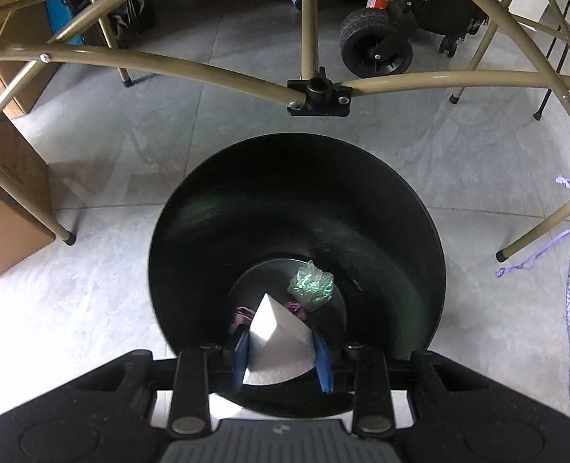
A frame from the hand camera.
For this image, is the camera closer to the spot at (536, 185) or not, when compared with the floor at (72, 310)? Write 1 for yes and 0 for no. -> 0
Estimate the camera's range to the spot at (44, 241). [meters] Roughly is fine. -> Roughly 0.48 meters.
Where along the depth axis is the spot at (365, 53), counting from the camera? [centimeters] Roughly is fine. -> Approximately 64 centimeters.
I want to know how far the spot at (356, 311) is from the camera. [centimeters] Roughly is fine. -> It's about 44 centimeters away.
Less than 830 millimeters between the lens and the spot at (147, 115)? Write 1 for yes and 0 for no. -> 1
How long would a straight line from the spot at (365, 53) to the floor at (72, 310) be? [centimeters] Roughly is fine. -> Approximately 80 centimeters.
